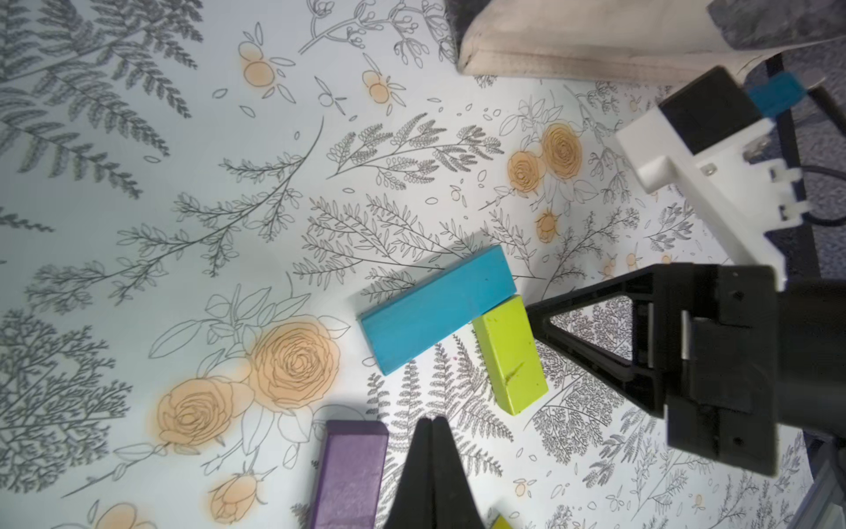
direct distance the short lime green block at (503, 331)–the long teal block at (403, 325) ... 0.061m
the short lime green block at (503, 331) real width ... 0.032m
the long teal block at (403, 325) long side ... 0.088m
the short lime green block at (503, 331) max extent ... 0.059m
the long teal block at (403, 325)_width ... 0.030m
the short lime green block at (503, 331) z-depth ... 0.171m
